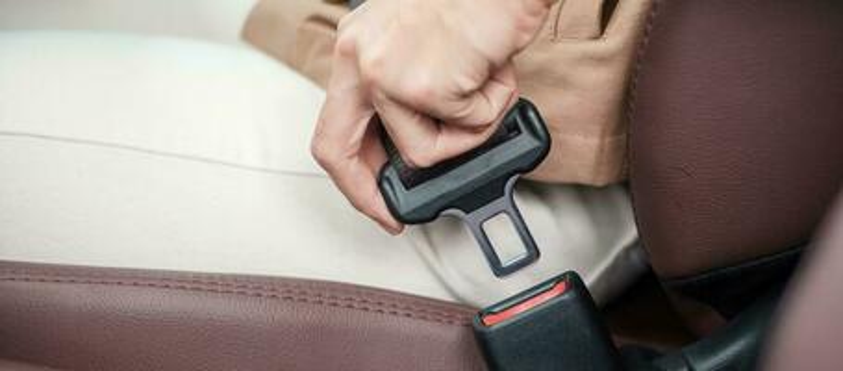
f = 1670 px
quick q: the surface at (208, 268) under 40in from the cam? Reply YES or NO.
YES
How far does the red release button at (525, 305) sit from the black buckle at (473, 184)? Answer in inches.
around 2.0in
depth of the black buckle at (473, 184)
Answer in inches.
around 24.8in
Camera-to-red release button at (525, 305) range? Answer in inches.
around 24.5in
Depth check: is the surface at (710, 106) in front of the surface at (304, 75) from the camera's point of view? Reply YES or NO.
YES
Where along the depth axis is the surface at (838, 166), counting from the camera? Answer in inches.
around 23.9in
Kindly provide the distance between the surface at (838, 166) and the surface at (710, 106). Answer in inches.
around 2.0in
